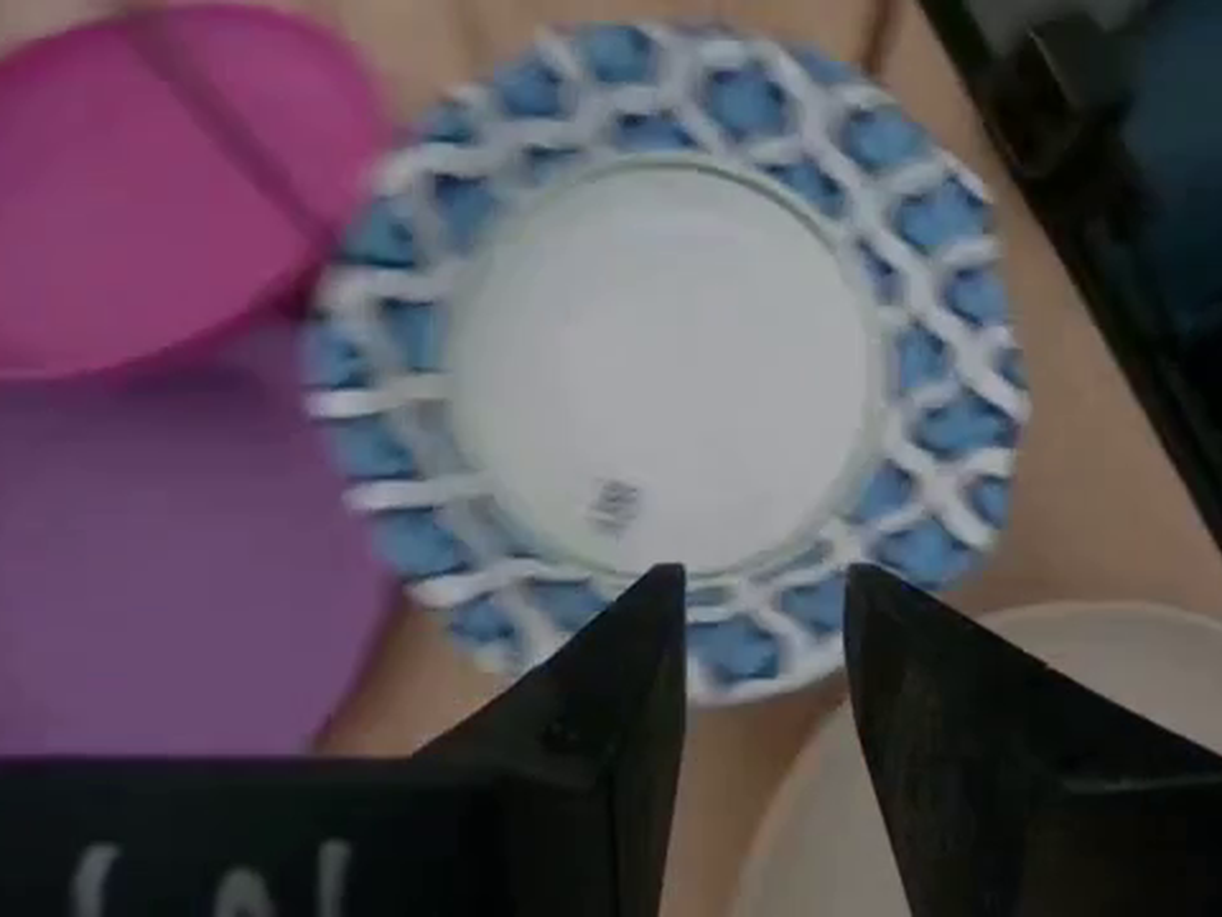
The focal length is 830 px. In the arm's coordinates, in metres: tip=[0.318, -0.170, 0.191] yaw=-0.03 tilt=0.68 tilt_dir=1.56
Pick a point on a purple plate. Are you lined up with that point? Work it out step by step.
Purple plate: pixel (133, 582)
Spot straight below the gripper: (753, 676)
Offset right in the picture ≈ -0.226 m
Offset up in the picture ≈ 0.042 m
Picture right, in the arm's axes = (cos(yaw), sin(yaw)) = (cos(-0.03), sin(-0.03)) = (1.000, -0.030)
Picture up, in the arm's axes = (-sin(yaw), cos(yaw)) = (0.030, 1.000)
Move = offset right * picture right + offset up * picture up = -0.226 * (1.000, -0.030) + 0.042 * (0.030, 1.000) = (-0.225, 0.049) m
New position = tip + move = (0.318, -0.170) + (-0.225, 0.049) = (0.093, -0.121) m
Length of the move = sqrt((-0.225)^2 + 0.049^2) = 0.230 m
Lined up (within 0.02 m)? 0.230 >= 0.02, so no
